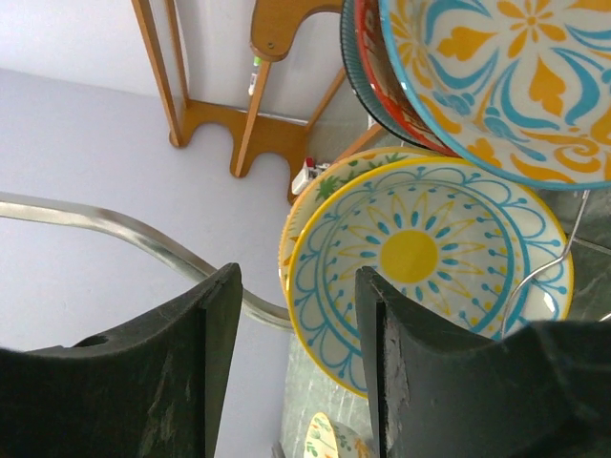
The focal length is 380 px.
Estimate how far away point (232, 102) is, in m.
0.814
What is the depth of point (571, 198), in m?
0.205
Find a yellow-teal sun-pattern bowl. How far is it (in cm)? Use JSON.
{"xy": [452, 233], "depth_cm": 19.4}
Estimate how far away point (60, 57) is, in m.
0.686
